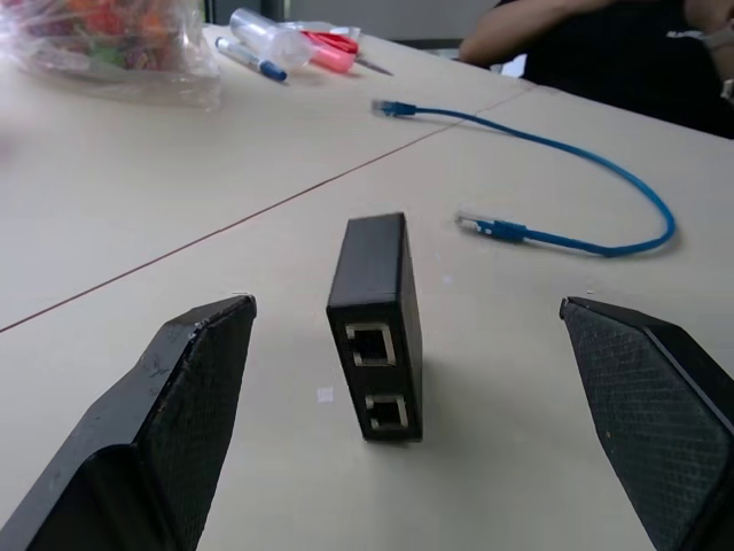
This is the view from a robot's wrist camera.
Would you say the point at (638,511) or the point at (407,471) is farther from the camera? point at (407,471)
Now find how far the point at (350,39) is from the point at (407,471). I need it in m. 0.58
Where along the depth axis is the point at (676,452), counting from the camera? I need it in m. 0.07
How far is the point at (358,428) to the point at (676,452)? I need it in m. 0.09
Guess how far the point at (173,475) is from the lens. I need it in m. 0.06
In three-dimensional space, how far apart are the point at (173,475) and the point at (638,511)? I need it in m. 0.07
